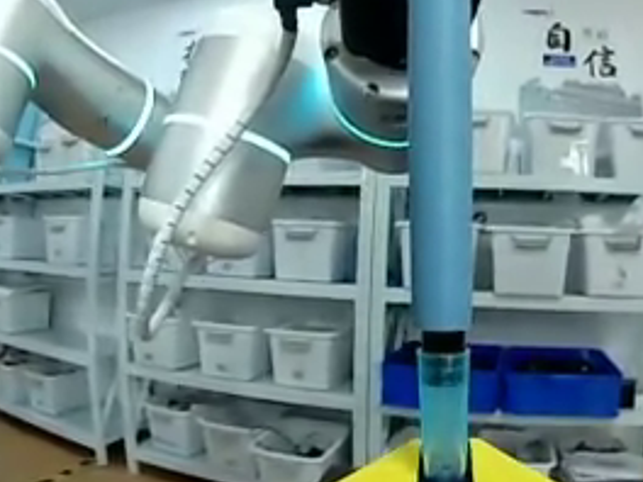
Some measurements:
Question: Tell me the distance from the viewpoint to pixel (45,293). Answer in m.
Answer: Approx. 2.898 m

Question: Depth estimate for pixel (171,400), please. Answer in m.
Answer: Approx. 2.503 m

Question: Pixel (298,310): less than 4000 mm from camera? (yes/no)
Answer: Yes

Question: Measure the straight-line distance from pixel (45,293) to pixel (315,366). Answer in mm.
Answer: Approx. 1993 mm

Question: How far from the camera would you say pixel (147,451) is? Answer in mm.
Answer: Approx. 2219 mm

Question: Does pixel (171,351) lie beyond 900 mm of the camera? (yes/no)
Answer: Yes

